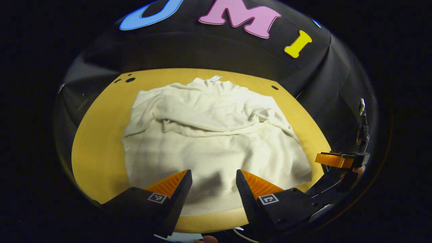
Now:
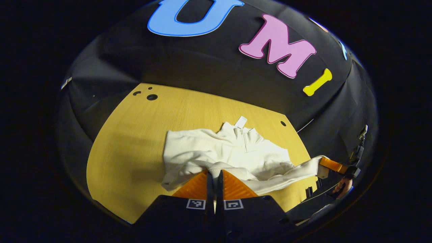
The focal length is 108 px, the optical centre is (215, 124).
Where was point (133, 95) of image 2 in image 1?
[114, 83]
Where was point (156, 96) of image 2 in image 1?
[133, 78]
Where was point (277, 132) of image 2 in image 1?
[266, 93]
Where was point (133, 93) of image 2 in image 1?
[114, 82]
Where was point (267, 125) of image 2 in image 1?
[252, 87]
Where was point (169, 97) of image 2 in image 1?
[146, 76]
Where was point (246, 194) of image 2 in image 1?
on the gripper
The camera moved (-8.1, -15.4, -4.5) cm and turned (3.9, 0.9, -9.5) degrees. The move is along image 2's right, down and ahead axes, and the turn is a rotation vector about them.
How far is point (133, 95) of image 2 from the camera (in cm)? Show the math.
In image 1: (114, 83)
Lens distortion: too large to triangulate
Estimated depth ≈ 42.6 cm
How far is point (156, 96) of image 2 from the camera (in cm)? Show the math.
In image 1: (133, 78)
Lens distortion: too large to triangulate
Estimated depth ≈ 46.4 cm
